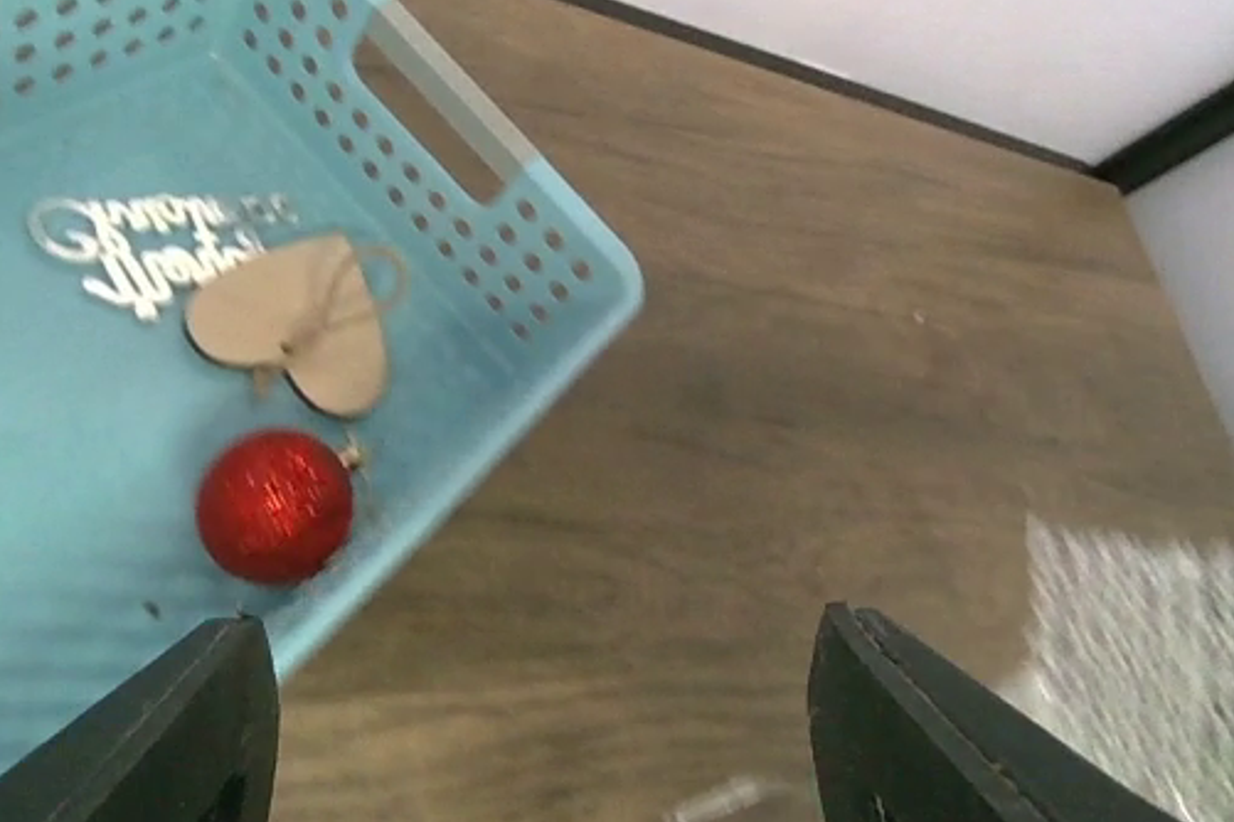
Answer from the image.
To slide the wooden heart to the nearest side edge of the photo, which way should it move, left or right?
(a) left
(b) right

a

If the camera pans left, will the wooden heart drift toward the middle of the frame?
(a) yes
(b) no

a

